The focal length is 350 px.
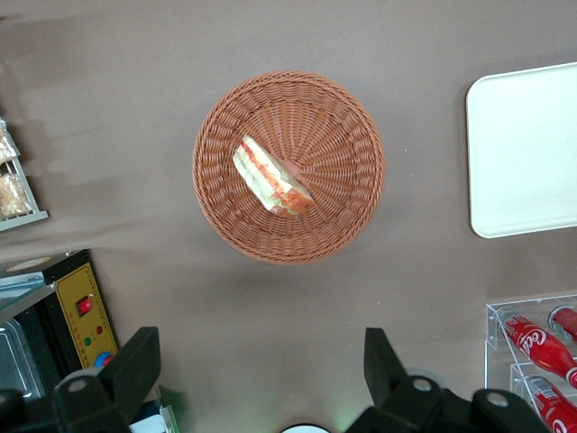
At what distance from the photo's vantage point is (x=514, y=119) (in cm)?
56.5

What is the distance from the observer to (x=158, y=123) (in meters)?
0.573

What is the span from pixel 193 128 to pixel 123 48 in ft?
0.531

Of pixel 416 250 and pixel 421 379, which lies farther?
pixel 416 250

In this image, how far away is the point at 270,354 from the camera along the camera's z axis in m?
0.665

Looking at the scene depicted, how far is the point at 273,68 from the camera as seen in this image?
55.3cm

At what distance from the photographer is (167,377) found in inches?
26.68

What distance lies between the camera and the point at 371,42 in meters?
0.544

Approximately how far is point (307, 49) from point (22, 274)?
551 mm

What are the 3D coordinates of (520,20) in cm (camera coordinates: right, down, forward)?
(35.3, -30.9, 53.5)

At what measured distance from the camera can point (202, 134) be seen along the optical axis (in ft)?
1.718

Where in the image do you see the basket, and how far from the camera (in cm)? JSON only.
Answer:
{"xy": [352, 135], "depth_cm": 55.3}

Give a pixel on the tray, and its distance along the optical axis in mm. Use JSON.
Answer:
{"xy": [527, 149], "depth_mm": 575}

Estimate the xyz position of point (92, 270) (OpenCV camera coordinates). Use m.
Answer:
(-0.358, 0.088, 0.627)

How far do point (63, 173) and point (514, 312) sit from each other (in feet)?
2.748

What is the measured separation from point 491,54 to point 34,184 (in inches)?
30.85

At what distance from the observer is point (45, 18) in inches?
21.28

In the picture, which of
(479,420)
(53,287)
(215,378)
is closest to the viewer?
(479,420)

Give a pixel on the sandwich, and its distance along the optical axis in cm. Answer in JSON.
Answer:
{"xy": [270, 176], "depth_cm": 48.5}

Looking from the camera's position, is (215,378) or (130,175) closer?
(130,175)
